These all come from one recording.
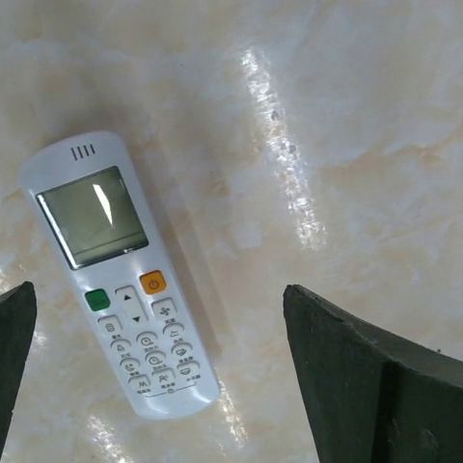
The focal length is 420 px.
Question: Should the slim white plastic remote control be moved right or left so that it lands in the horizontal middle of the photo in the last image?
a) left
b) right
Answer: b

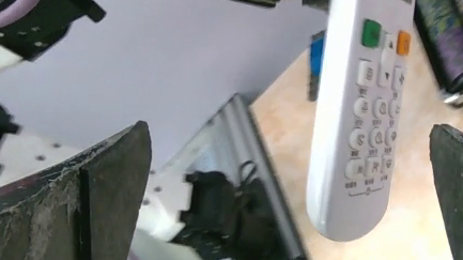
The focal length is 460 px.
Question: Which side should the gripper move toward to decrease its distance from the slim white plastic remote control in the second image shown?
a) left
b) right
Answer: b

